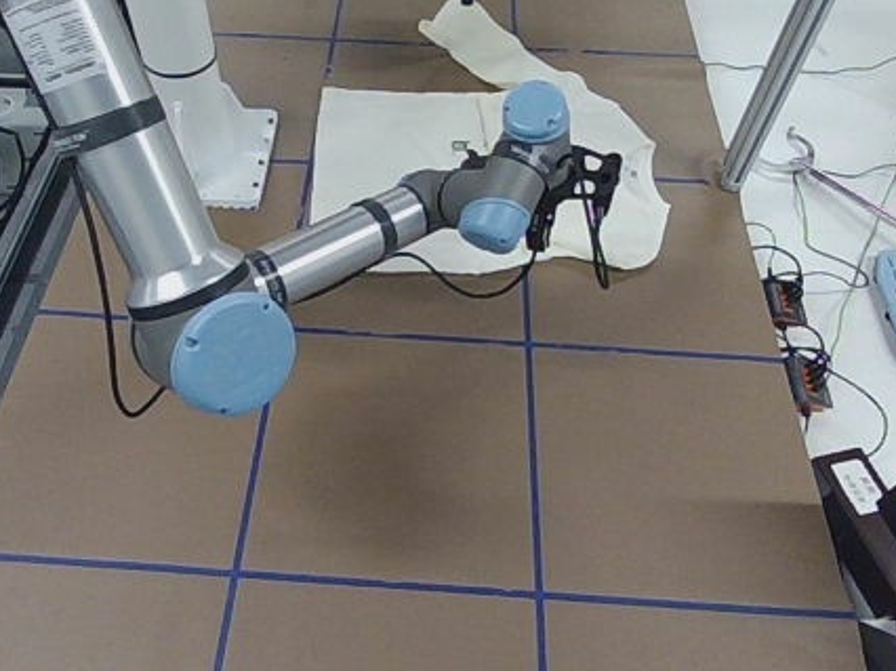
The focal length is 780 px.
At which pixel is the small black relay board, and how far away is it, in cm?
(785, 297), 138.1 cm
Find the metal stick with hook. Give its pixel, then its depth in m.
(808, 163), 1.637 m
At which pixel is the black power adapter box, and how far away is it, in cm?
(852, 495), 112.8 cm
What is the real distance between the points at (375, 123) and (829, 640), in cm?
115.9
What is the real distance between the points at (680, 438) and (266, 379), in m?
0.702
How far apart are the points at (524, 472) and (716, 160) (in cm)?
77.7
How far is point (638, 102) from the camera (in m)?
1.600
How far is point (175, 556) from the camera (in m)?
1.037
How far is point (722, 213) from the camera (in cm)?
140.8
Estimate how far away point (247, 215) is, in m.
1.400
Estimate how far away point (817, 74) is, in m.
1.829
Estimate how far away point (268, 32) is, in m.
1.728
